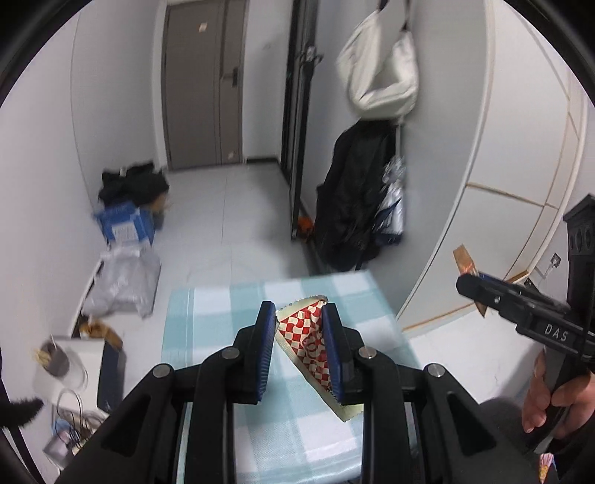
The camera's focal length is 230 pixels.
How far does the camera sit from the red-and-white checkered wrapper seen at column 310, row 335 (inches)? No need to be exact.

5 inches

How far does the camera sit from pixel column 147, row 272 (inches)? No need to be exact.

35 inches

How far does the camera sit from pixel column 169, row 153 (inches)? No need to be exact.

81 inches

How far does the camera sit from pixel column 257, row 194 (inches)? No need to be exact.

70 inches

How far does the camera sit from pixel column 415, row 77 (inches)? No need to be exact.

14 inches

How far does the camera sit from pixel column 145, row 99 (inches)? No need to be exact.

55 inches

